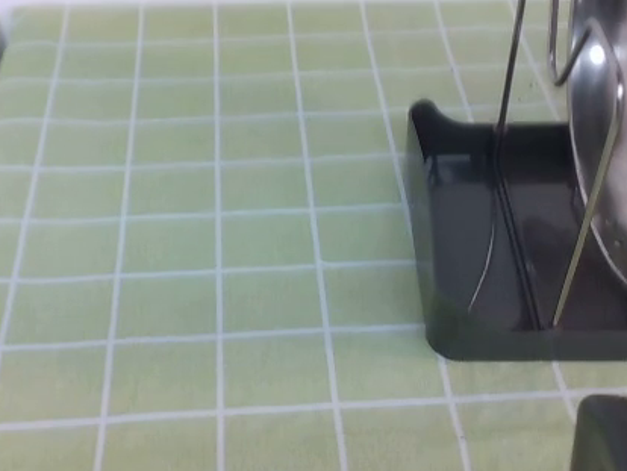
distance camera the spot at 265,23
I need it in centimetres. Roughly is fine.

The depth is 60 cm.

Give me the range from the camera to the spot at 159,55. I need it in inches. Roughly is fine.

Estimated at 23 in.

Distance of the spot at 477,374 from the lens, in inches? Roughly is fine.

The spot at 477,374 sits about 16 in away.

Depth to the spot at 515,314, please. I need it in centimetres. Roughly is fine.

Approximately 43 cm.

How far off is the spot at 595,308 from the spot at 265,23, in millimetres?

About 291 mm apart.

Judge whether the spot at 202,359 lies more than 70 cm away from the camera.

No

